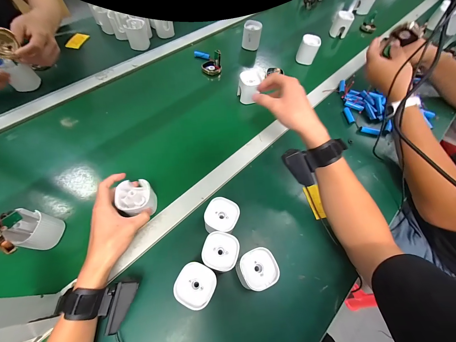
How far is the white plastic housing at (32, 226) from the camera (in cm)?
33.7
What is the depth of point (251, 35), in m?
0.636
